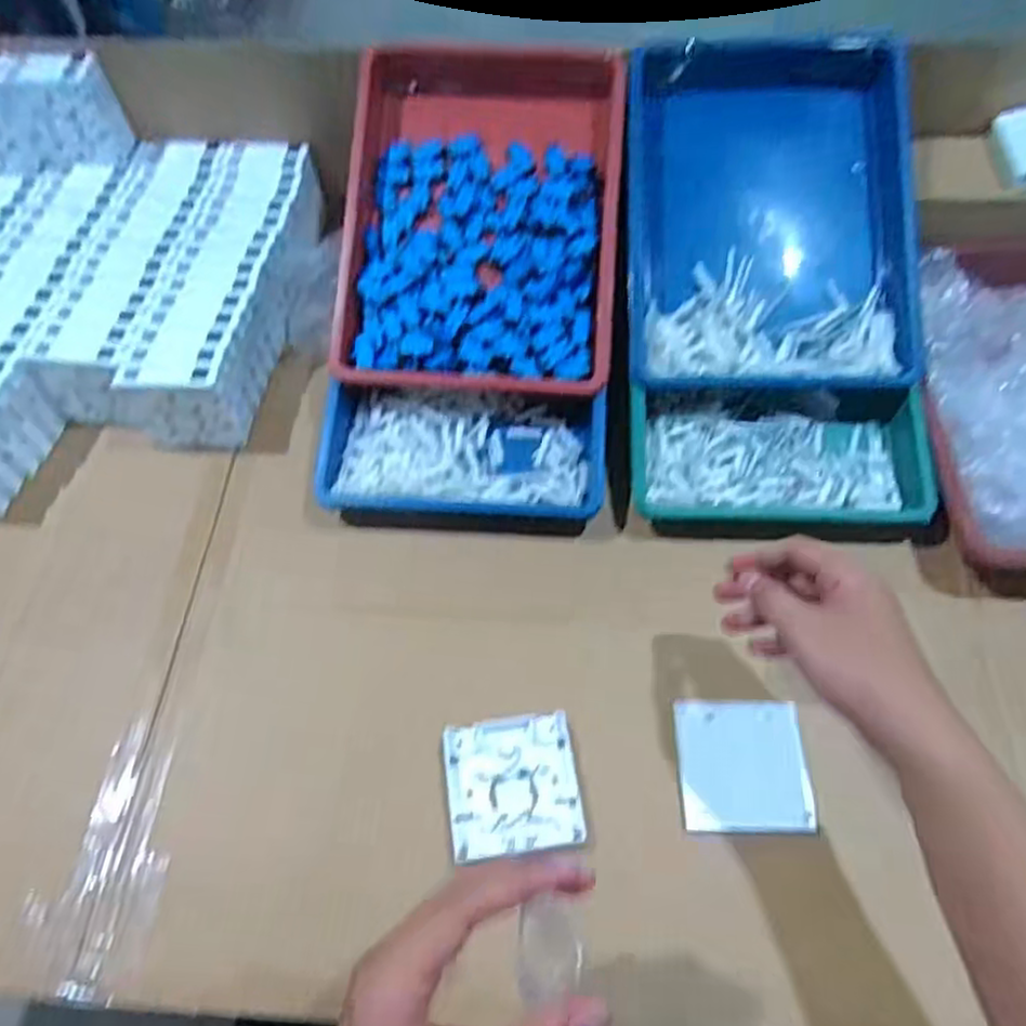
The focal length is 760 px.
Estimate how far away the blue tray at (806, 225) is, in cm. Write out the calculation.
Opposite edges: (763, 41), (763, 392)
Real size ≈ 30.4 cm
Size in pixels = 392 - 41 = 351 px
Depth = focal length × real size / size in pixels = 760 × 30.4 / 351 = 65.8 cm
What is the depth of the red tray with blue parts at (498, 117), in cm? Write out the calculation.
Opposite edges: (476, 48), (476, 391)
Real size ≈ 30.3 cm
Size in pixels = 391 - 48 = 343 px
Depth = focal length × real size / size in pixels = 760 × 30.3 / 343 = 67.1 cm
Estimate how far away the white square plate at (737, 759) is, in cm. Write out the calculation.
Opposite edges: (677, 771), (809, 771)
Real size ≈ 9.2 cm
Size in pixels = 809 - 677 = 132 px
Depth = focal length × real size / size in pixels = 760 × 9.2 / 132 = 53.0 cm
